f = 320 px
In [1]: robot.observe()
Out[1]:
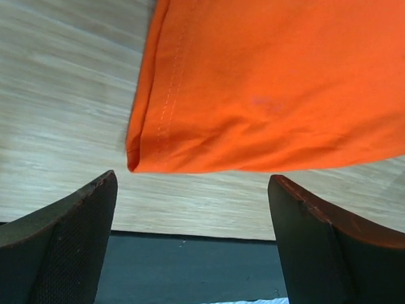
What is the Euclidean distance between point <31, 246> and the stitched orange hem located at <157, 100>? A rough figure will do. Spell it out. one hundred twenty-one millimetres
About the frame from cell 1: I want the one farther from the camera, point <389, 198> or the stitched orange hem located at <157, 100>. point <389, 198>
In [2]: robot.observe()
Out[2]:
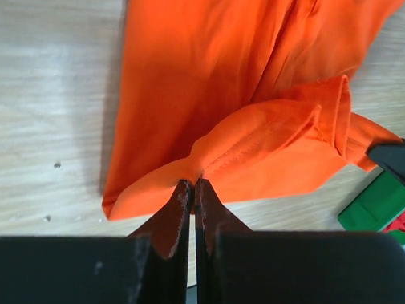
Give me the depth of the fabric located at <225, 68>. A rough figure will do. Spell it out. two hundred sixteen millimetres
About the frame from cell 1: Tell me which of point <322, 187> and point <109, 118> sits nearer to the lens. point <109, 118>
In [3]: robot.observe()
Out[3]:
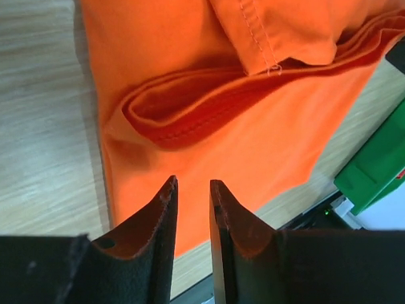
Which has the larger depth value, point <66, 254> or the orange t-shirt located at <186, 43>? the orange t-shirt located at <186, 43>
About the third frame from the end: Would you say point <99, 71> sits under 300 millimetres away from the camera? yes
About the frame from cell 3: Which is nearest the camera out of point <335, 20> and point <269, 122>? point <335, 20>
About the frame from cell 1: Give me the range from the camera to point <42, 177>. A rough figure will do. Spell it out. one hundred ninety-three millimetres
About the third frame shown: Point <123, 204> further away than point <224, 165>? no
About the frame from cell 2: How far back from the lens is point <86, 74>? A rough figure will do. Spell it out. one hundred eighty-four millimetres
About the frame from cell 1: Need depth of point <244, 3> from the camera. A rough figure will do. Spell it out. one hundred fifty-five millimetres
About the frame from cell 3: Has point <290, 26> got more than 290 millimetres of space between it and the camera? no
